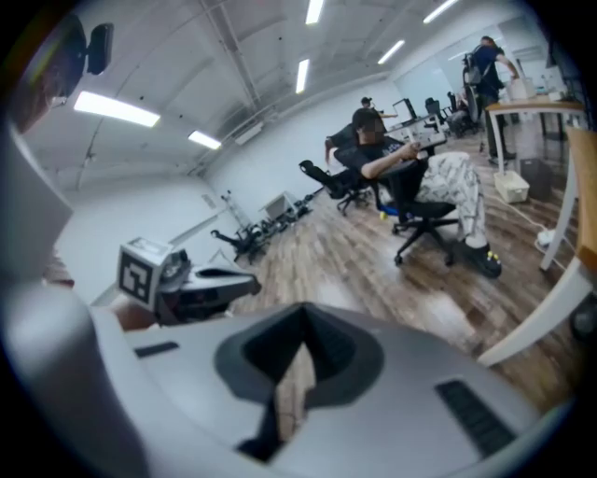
Tell me the distance from the viewpoint to the spot at (403,133).
11.2 ft

Depth estimate for the spot at (389,279), please.
3.0 ft

Estimate the true distance between the spot at (249,180) and the spot at (264,286).
12.1 ft

distance from camera to the spot at (284,158)?
13.4 ft

Guess how far the spot at (278,108) is from the lens.
11.0 ft

Depth-wise, the spot at (264,286) or the spot at (212,240): which comes first?
The spot at (264,286)

Tell me the distance from the viewpoint to the spot at (249,180).
14.1 ft

